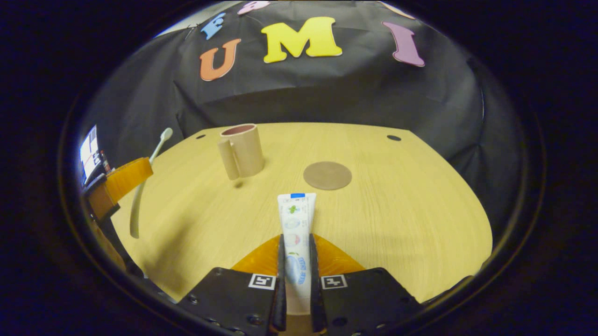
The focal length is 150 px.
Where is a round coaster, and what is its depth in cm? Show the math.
Position in the image: (327, 175)
Opposite edges: (303, 175), (352, 175)
Apparent size = 352 - 303 = 49 px
Physical size ~ 9.4 cm
Distance = focal length * physical size / apparent size = 150 * 9.4 / 49 = 28.8 cm
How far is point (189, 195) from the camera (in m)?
0.250
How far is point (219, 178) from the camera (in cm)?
29.9
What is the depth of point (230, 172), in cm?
24.3
